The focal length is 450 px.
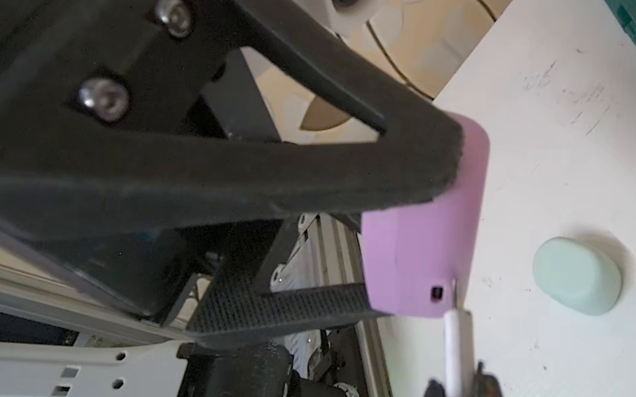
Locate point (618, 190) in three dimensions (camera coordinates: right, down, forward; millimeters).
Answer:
(207, -4, 271)

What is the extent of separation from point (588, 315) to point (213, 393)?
0.838 ft

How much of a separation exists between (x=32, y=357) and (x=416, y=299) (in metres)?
0.327

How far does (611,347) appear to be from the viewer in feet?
0.788

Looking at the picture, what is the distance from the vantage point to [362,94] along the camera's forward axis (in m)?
0.097

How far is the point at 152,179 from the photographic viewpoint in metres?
0.095

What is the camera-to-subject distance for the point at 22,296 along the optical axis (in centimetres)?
67.1

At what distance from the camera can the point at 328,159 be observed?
0.306ft

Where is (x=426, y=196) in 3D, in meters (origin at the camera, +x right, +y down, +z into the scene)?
(0.022, 0.000, 0.090)

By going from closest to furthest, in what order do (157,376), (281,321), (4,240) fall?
(4,240) → (281,321) → (157,376)

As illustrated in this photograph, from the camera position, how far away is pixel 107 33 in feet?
0.333

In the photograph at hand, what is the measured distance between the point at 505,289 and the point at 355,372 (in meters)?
0.167

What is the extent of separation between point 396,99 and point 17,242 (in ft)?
0.274

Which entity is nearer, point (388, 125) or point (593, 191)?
point (388, 125)

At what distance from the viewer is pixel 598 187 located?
0.940 ft

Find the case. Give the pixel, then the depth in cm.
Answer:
(426, 238), 9.7 cm

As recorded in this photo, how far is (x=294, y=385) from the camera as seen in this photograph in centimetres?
39.2

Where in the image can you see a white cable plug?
(457, 350)

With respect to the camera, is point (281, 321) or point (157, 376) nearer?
point (281, 321)
